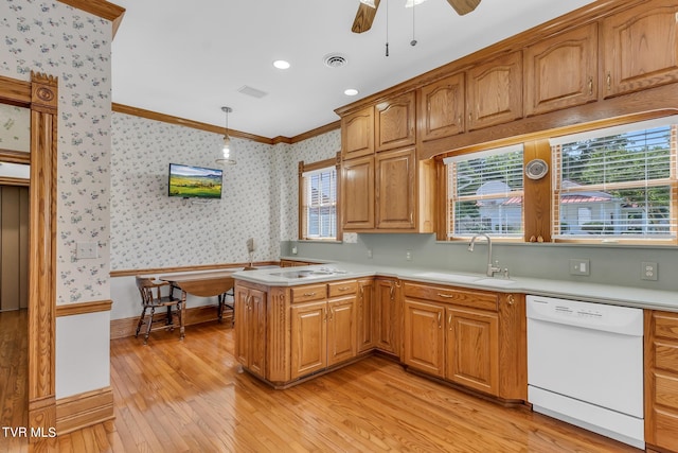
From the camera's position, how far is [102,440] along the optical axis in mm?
2062

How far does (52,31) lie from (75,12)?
0.70ft

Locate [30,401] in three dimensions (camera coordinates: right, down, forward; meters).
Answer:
(-1.95, 1.10, 2.09)

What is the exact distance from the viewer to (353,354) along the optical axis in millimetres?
3211

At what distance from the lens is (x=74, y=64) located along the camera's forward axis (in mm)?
2277

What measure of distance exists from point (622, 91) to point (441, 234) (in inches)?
72.6

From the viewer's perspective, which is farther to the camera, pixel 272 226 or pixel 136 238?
pixel 272 226

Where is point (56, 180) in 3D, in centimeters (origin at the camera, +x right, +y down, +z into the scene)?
(-187, -30, 219)

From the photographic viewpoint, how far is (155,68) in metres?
3.20

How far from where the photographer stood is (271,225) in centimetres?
571

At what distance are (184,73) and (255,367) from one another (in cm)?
289

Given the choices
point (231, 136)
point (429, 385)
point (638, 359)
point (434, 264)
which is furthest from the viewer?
point (231, 136)

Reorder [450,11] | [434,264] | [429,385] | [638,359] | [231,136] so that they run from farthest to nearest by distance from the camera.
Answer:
[231,136], [434,264], [429,385], [450,11], [638,359]

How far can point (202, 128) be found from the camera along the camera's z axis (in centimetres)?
488

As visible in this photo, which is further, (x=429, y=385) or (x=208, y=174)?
(x=208, y=174)

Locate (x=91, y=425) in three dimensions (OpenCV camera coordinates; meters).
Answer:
(-1.66, 1.34, 2.23)

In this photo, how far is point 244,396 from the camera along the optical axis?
2619mm

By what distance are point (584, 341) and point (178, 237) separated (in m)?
4.63

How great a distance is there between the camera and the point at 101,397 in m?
2.31

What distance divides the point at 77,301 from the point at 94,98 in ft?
4.69

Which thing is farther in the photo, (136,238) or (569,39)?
(136,238)

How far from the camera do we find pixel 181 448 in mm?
1984

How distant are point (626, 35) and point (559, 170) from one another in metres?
0.99
